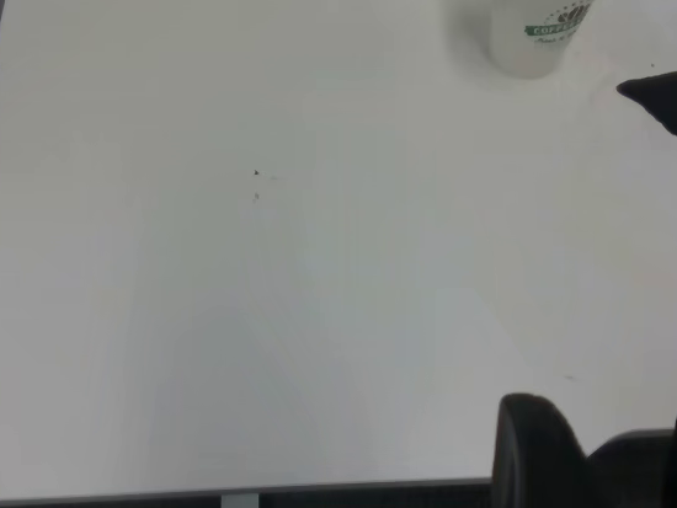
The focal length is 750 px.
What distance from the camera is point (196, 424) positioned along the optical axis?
482mm

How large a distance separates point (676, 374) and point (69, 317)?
0.407 meters

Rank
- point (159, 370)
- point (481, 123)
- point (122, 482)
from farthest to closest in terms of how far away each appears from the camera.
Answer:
point (481, 123), point (159, 370), point (122, 482)

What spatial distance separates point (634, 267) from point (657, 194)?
0.217 ft

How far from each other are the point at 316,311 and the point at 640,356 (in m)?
0.216

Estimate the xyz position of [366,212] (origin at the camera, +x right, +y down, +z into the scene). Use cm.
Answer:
(2.0, -3.1, 55.9)

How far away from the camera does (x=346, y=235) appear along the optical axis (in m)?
0.549

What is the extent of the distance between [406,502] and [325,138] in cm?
79.1

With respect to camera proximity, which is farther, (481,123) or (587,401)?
(481,123)

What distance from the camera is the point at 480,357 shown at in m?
0.502

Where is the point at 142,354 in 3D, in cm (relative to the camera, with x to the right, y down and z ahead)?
(-13.2, 6.8, 50.6)

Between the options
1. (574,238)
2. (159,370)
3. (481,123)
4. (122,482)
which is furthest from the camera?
(481,123)

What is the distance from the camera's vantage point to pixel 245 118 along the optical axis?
0.601m

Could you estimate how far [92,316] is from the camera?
520mm

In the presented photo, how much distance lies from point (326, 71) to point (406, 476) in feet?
1.091

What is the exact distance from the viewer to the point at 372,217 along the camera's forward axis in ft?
1.825

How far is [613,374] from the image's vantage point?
0.495 meters

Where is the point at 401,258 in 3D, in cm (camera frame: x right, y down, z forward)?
(4.5, 0.4, 53.9)

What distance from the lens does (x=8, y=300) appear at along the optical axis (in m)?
0.527

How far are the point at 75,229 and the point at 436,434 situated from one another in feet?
0.976

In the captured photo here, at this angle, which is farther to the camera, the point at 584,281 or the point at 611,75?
the point at 611,75

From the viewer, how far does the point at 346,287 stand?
0.528 meters

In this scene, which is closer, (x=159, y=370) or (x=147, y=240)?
(x=159, y=370)
